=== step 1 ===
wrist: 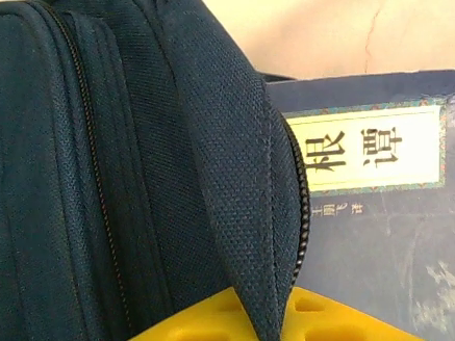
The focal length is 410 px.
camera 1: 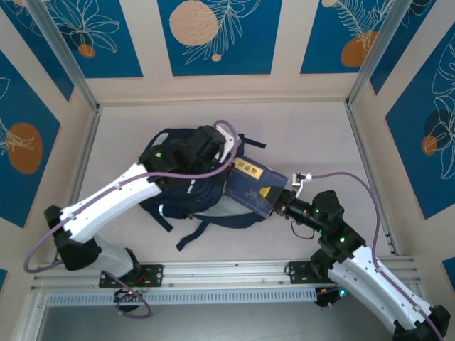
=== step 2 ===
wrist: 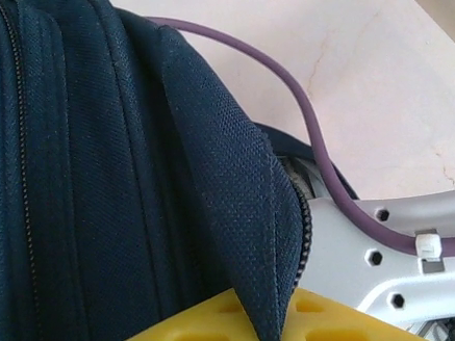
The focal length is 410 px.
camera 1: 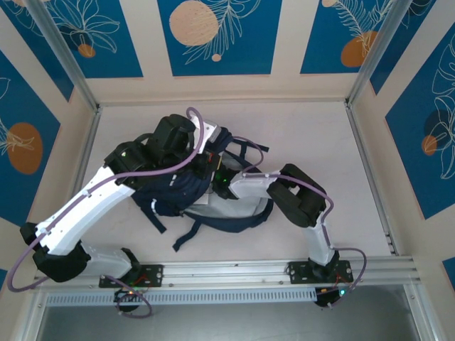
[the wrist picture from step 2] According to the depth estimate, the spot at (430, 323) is 17.8 in from the camera.
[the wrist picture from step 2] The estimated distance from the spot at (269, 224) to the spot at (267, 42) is 19.2 in.
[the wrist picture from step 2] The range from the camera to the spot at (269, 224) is 3.1 in.
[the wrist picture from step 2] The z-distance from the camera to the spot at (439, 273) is 5.8 in.
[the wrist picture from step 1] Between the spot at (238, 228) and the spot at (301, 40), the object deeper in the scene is the spot at (301, 40).
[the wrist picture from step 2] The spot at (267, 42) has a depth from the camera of 20.9 in.
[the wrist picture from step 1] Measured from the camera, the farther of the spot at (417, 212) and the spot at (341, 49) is the spot at (341, 49).
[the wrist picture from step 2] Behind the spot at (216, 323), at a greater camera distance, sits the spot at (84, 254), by 2.0 in.
